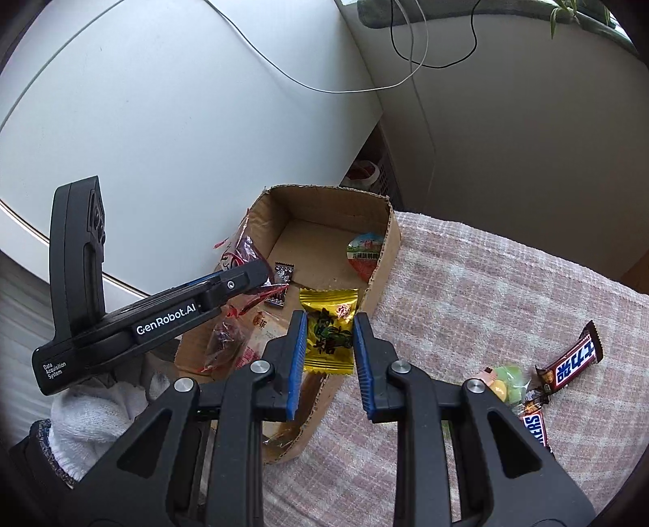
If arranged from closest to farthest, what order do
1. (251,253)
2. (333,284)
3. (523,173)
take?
(251,253) → (333,284) → (523,173)

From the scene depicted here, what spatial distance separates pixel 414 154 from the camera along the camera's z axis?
0.625 meters

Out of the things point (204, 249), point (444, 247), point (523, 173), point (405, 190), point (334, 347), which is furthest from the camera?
point (405, 190)

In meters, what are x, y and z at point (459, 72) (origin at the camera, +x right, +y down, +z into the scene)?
(0.270, -0.376, 0.332)

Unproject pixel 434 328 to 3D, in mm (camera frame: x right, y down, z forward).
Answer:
(99, 59, 204)

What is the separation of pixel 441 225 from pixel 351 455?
247mm

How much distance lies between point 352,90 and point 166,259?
0.479 metres

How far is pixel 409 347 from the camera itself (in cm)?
20.8

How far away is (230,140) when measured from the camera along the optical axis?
0.290m

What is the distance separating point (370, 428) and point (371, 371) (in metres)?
0.157

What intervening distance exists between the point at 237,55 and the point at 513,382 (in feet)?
1.593

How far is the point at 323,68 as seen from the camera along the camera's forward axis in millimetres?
360

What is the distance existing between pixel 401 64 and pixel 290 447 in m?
0.635

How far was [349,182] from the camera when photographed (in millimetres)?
669

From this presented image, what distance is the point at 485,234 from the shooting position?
0.728 feet

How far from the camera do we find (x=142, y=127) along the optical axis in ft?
0.626

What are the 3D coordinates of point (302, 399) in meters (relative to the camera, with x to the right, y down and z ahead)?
(-0.019, 0.118, 0.195)

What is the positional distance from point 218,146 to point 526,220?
764 mm

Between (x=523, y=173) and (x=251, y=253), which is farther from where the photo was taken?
(x=523, y=173)

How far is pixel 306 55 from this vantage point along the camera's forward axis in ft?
1.053

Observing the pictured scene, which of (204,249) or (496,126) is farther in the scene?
(496,126)

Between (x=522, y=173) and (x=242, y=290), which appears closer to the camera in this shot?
(x=242, y=290)

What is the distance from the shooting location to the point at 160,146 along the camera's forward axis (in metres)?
0.219
